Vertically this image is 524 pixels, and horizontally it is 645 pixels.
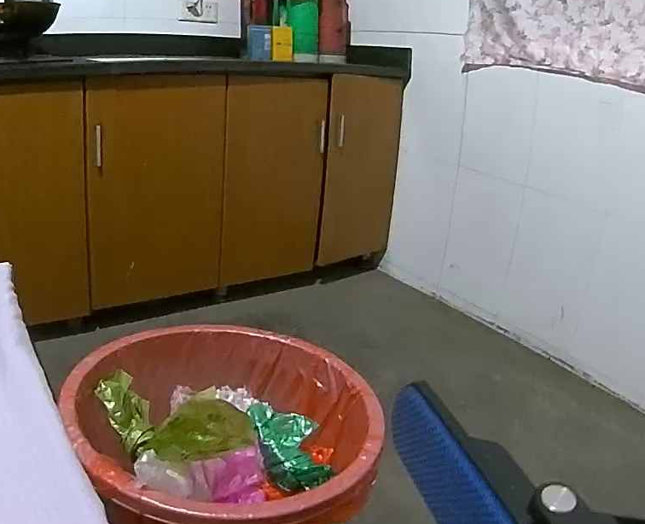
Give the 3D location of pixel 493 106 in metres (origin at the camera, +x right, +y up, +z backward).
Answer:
(0.576, 0.483, -1.588)

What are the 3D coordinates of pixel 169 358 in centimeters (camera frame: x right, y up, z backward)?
(-15.7, -10.2, -52.3)

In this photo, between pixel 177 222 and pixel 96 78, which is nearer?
pixel 96 78

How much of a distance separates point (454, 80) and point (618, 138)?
0.618 m

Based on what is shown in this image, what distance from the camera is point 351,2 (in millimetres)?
1957

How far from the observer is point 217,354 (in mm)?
549

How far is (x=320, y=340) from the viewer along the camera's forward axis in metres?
1.535

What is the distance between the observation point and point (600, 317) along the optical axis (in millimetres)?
1411

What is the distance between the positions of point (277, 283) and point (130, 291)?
0.576 meters

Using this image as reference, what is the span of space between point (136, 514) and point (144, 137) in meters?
1.162

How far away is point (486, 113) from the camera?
161.2 cm

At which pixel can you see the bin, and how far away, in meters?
(95, 385), 0.437 meters

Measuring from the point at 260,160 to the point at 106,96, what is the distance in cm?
51.8

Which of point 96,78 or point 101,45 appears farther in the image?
point 101,45

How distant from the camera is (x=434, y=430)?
4.22 inches

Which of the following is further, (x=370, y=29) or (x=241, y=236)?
(x=370, y=29)

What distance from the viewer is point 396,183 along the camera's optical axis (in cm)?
196.6

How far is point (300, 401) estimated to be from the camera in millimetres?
539
